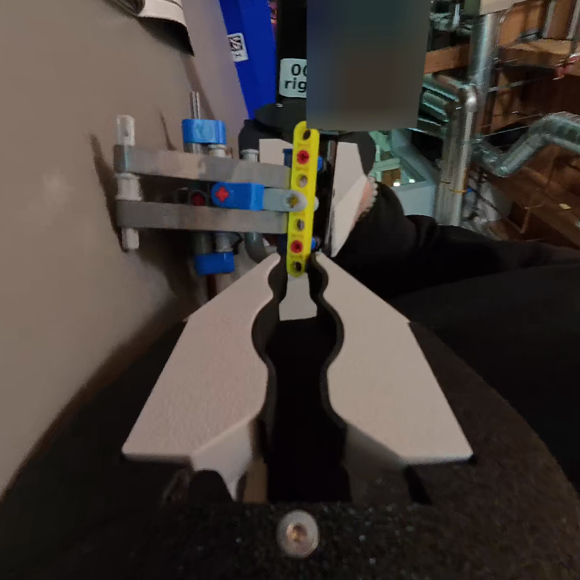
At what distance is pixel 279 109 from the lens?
257 mm

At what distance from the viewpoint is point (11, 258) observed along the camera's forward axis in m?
0.073

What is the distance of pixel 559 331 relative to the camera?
0.277 m

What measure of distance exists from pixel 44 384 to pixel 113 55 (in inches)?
5.06

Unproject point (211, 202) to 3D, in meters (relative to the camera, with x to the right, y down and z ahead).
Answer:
(-0.028, -0.032, 0.128)

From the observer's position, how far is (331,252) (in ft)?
0.567

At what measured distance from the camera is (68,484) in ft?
0.199

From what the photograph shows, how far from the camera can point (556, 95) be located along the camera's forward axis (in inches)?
127.57

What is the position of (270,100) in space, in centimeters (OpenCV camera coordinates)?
(-3.6, -37.7, 69.6)

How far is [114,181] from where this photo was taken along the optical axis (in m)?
0.119

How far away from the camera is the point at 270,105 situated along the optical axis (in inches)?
10.32

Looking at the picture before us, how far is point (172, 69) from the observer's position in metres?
0.214

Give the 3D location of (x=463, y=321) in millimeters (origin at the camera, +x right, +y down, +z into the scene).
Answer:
(155, 27, 306)
